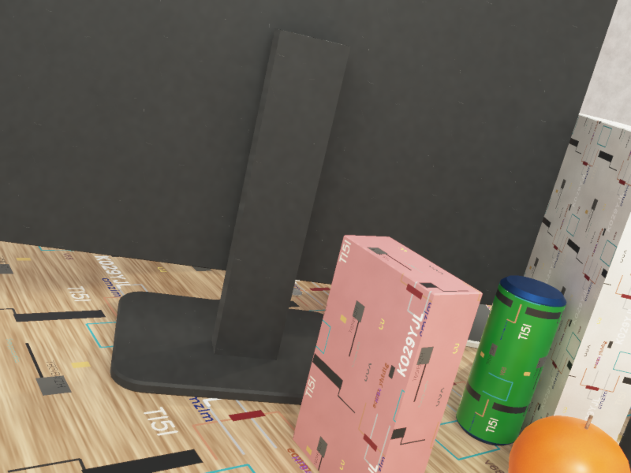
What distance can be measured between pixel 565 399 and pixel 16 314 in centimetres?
45.5

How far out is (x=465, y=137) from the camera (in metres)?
0.581

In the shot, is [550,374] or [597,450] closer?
[597,450]

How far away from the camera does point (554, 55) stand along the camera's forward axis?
0.574m

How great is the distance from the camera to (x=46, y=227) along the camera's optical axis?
0.528m

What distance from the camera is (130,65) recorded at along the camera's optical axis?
502 mm

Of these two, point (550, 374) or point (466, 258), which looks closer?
point (550, 374)

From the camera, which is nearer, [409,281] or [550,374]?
[409,281]

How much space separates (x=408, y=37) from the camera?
54.1 centimetres

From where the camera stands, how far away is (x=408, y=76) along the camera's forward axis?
0.552 m

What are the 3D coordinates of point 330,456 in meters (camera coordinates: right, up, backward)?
(0.010, -0.149, -0.453)

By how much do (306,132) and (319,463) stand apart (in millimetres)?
246

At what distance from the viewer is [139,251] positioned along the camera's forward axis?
1.808ft

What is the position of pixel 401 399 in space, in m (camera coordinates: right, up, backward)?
(0.051, -0.096, -0.395)

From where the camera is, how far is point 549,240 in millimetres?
603

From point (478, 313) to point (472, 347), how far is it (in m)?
0.094

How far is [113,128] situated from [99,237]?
0.090 m
